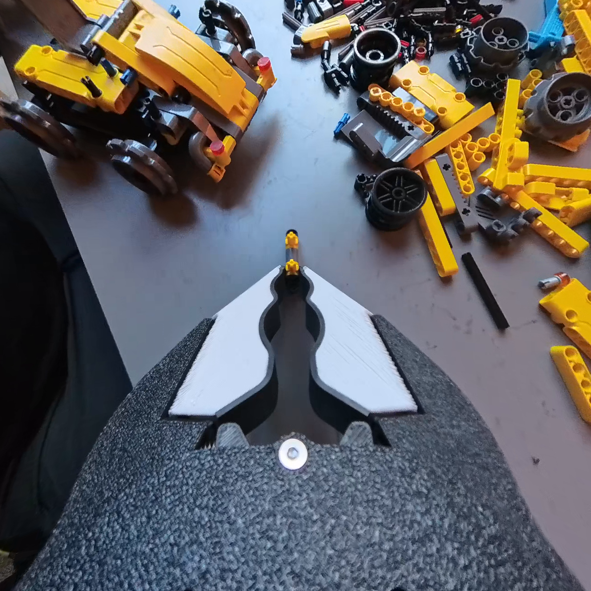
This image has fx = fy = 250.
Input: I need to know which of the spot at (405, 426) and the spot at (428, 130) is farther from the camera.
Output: The spot at (428, 130)
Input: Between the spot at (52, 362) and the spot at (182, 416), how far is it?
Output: 27.6 cm
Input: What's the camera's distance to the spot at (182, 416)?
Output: 6.3 cm
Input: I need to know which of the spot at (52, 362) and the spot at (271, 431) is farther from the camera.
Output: The spot at (52, 362)
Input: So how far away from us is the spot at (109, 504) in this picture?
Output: 4.7 cm
